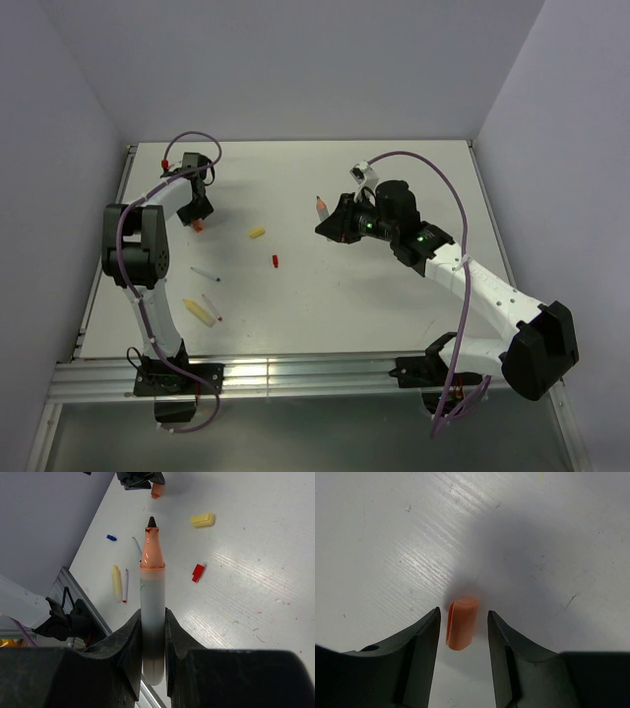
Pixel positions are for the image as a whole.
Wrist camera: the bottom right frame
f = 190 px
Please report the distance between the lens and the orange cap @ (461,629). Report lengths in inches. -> Its depth is about 5.8 inches.
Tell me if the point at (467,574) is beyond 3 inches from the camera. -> yes
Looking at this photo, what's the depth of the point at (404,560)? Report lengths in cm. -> Somewhere near 15.4 centimeters.
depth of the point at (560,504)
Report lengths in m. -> The point at (560,504) sits about 0.130 meters away.
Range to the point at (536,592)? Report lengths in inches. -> It's 6.0 inches away.
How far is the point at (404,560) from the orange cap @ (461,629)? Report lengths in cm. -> Close to 7.1 centimeters.
